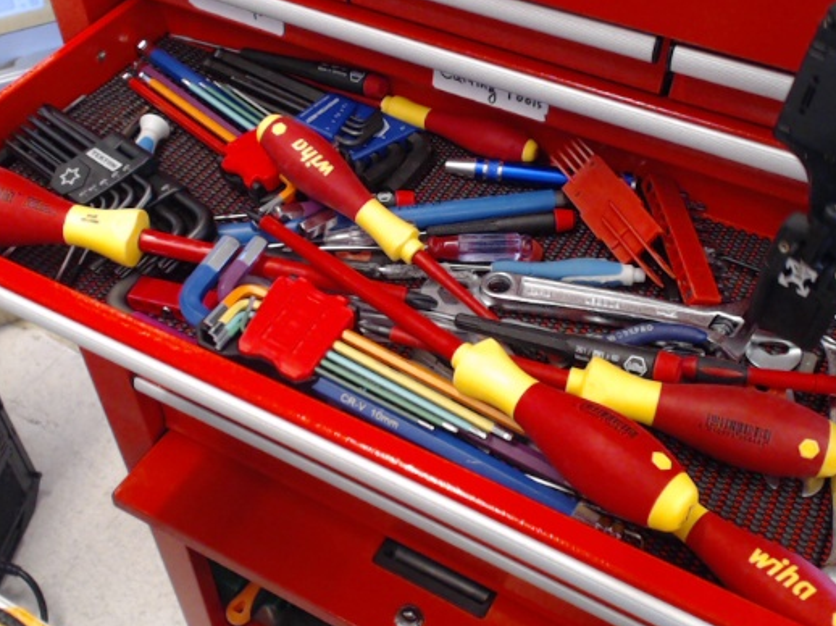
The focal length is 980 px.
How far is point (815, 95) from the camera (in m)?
0.319
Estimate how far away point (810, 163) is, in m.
0.319
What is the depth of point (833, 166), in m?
0.320
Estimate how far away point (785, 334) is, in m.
0.349
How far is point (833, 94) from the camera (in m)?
0.314
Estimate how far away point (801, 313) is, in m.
0.341
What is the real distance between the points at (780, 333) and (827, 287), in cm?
3.6
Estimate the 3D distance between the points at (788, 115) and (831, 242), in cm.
4.8
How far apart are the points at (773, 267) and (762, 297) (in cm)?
1.8
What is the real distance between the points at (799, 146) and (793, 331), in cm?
6.6
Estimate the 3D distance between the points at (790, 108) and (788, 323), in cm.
7.5
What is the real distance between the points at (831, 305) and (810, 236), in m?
0.029
